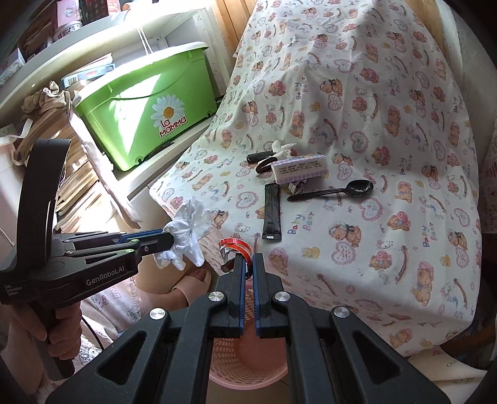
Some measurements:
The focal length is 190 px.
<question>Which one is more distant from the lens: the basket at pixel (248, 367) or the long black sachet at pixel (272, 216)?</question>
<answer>basket</answer>
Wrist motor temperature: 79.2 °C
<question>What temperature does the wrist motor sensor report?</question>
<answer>79.2 °C</answer>
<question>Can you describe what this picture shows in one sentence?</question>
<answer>A black gripper holds a red-and-silver wrapper above a pink basket, beside a surface covered with a cartoon-patterned cloth that has a spoon and other small items on it.</answer>
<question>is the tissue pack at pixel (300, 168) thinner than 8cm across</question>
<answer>Yes.</answer>
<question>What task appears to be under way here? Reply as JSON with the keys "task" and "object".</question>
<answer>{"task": "dropping litter into a pink basket", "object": "red-and-silver wrapper"}</answer>
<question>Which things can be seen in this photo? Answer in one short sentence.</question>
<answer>There is a black gripper, a black spoon, a small tissue pack, a long black sachet, crumpled white tissue, wrappers, a pink basket, a green tub and a patterned cloth.</answer>
